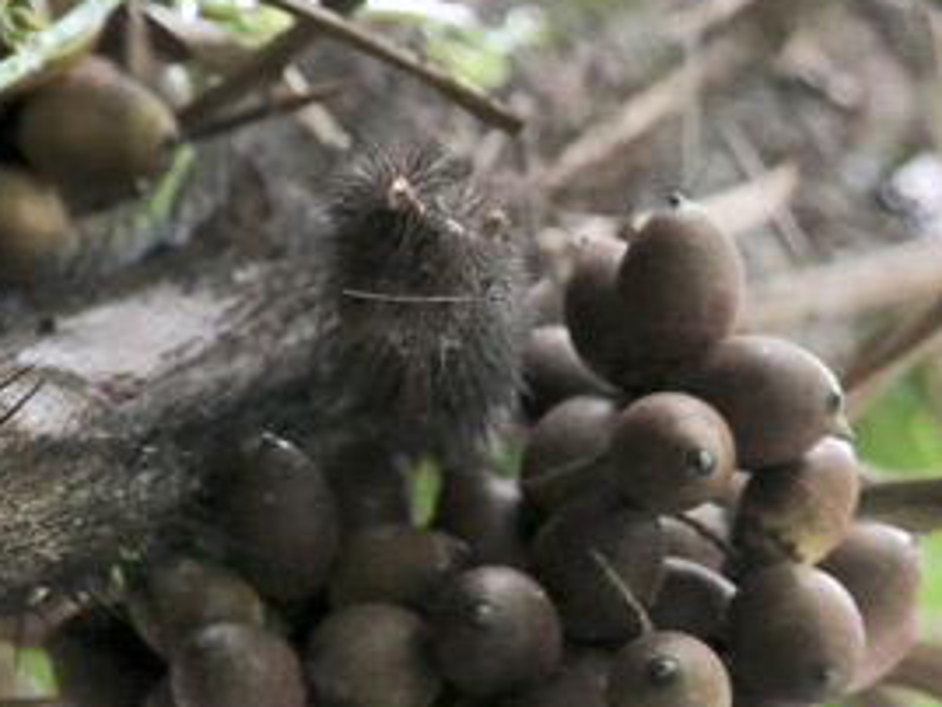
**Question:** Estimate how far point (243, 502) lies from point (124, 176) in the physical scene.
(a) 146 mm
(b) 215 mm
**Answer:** a

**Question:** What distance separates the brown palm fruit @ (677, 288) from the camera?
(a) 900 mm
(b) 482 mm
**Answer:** a

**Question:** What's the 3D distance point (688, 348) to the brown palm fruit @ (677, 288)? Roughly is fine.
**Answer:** 16 mm

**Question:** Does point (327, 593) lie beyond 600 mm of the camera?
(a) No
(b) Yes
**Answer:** b

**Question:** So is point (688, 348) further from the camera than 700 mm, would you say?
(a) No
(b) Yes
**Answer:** b

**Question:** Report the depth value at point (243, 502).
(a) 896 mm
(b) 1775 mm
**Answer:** a

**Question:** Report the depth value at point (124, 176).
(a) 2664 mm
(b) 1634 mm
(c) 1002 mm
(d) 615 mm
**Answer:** c

